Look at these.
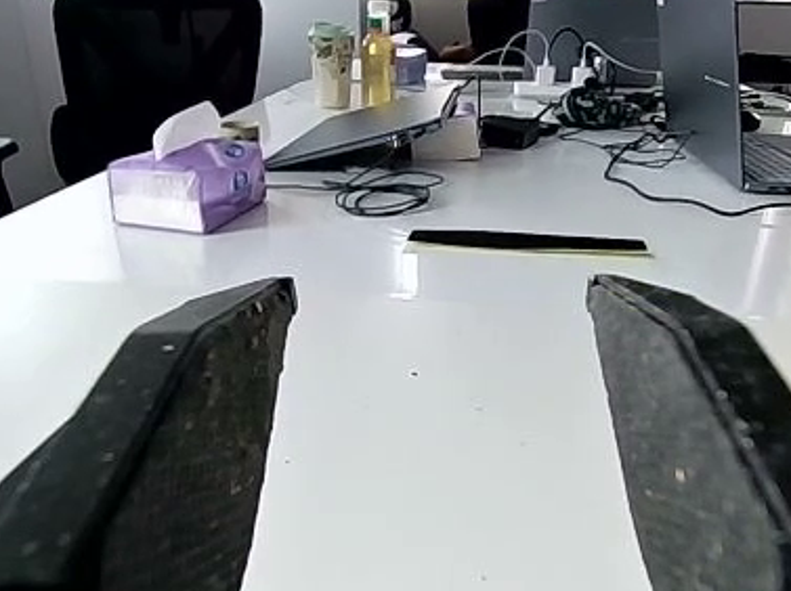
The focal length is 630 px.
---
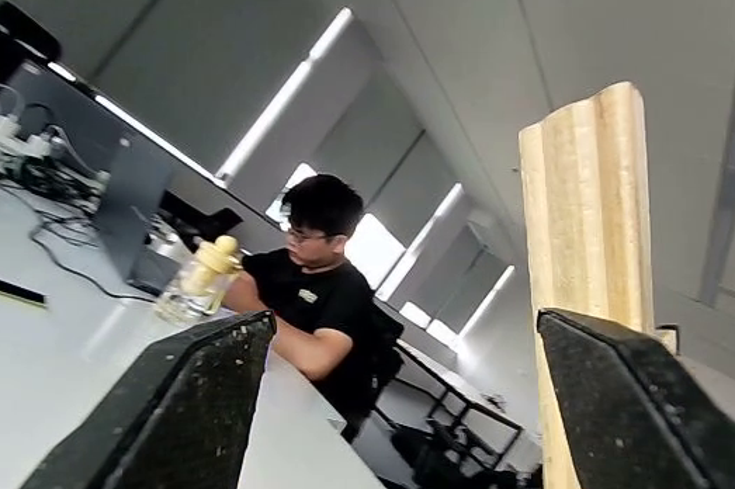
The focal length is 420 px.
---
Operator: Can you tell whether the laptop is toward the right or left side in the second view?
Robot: left
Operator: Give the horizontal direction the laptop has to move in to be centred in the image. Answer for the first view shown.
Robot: left
